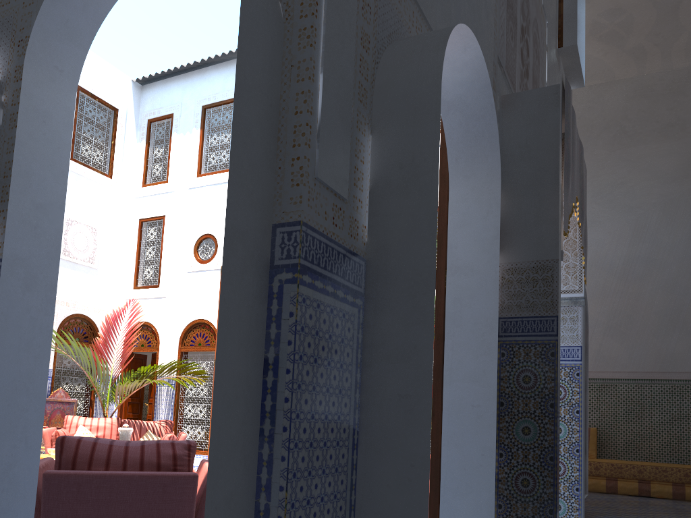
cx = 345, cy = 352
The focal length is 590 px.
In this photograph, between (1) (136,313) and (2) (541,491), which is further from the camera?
(1) (136,313)

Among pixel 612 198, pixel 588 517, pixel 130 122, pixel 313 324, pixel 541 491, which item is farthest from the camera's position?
pixel 130 122

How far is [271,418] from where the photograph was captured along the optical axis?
3.82 feet

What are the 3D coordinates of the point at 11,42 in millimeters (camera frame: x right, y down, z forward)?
(-972, -904, 1722)

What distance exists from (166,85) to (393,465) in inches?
322

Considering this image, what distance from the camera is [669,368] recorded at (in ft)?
22.9

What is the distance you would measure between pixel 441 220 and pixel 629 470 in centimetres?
522

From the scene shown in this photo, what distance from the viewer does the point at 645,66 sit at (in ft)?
24.0

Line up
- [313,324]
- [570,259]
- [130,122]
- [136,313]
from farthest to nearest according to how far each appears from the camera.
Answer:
[130,122]
[136,313]
[570,259]
[313,324]

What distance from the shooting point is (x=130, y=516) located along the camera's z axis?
7.78 feet

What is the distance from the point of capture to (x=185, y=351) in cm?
737

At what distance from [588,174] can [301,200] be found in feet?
24.6

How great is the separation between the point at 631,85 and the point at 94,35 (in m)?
7.80

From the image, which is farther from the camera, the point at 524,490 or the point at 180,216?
the point at 180,216

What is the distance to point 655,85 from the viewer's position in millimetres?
7399

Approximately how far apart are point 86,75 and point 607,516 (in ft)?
25.3

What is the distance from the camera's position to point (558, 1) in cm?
470

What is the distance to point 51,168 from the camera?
1.49m

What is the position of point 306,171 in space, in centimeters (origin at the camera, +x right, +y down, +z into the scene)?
(-8, -37, 120)

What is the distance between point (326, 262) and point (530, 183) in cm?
184

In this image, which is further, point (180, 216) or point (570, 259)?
point (180, 216)

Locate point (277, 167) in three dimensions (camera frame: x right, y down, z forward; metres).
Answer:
(-0.14, -0.38, 1.23)

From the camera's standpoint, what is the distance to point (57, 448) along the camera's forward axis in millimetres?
2388
